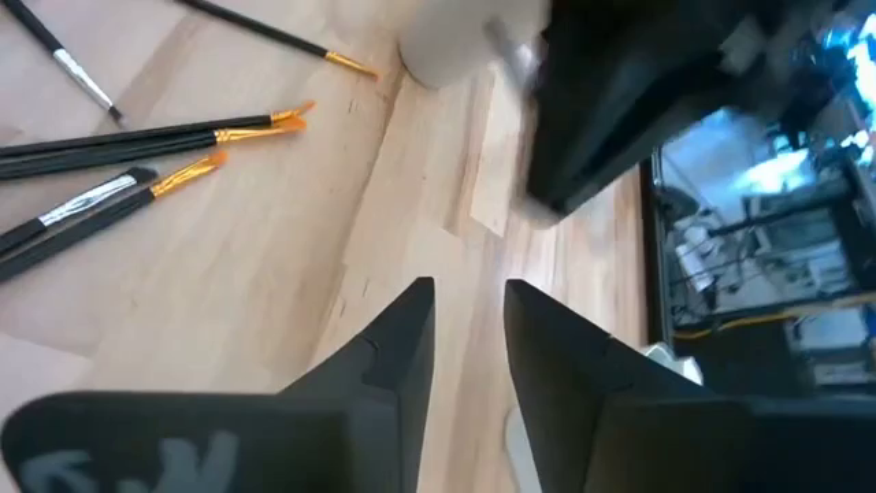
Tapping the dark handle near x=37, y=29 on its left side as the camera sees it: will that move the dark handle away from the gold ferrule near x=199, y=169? no
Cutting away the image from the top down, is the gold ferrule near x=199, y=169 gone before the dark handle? no
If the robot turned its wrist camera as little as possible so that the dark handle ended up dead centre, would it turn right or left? left
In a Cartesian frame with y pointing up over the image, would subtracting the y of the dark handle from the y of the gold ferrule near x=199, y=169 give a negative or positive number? negative
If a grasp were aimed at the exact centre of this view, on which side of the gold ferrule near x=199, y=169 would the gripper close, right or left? right
